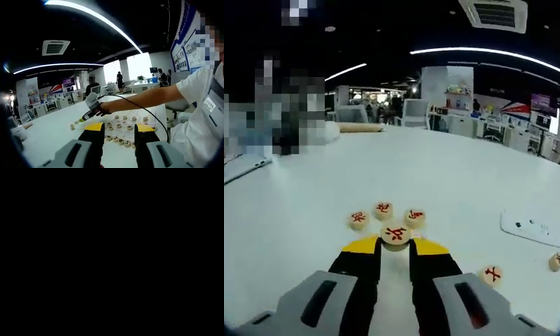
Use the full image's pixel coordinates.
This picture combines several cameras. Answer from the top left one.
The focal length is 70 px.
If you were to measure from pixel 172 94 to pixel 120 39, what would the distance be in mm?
3497

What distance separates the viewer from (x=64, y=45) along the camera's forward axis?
1.588 metres

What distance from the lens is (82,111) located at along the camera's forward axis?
66.7cm

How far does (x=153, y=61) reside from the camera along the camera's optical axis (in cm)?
403.8

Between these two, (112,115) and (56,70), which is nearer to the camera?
(112,115)

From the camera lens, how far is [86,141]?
61 mm

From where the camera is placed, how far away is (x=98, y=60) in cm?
502.5

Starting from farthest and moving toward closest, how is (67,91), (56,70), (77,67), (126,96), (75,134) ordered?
(77,67), (56,70), (67,91), (126,96), (75,134)

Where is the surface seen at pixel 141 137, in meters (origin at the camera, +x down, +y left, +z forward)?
(0.052, -0.027, 0.067)

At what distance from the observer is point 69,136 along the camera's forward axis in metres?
0.279

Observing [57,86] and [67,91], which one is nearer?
[67,91]

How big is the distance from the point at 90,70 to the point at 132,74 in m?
3.814

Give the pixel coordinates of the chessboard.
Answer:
(134, 122)

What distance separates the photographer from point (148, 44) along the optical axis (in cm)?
323.8

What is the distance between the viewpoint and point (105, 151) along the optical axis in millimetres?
197

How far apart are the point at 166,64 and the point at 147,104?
472.4cm

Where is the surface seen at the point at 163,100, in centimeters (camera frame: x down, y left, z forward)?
(4.5, -21.7, 29.3)

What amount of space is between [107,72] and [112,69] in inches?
21.81
